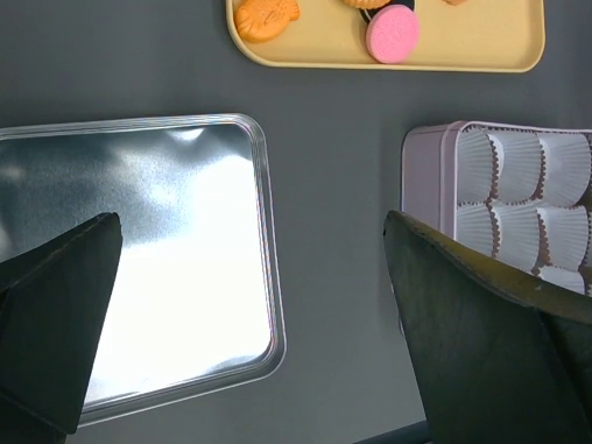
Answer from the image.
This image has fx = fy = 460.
Can you see if the orange fish-shaped cookie is left of the fingertips?
no
Tell me the along-axis distance from the gripper's tips to the orange fish-shaped cookie. Round it.
roughly 20 centimeters
How far should the hand move laterally to line up with the yellow tray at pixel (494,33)? Round it.
22 centimeters to the right
How far is the yellow tray in front of your fingers, counting only the direction they point? Round it.
roughly 28 centimeters
